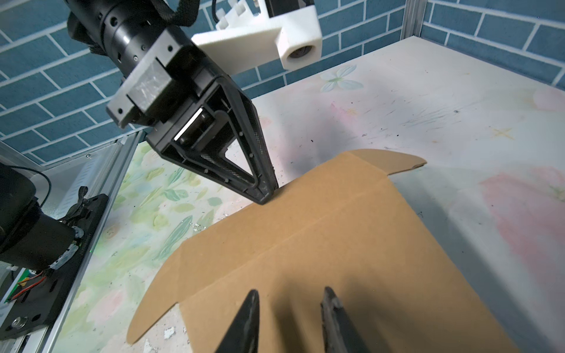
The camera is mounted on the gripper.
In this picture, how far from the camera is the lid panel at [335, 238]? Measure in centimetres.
11.1
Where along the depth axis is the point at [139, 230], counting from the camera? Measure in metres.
0.306
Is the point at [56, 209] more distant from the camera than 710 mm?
Nope.
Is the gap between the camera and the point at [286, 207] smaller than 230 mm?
Yep.
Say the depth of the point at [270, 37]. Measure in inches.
5.3
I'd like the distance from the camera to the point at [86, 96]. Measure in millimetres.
453
